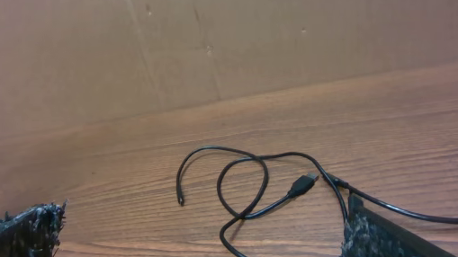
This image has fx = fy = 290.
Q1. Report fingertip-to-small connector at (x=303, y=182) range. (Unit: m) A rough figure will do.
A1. 0.28 m

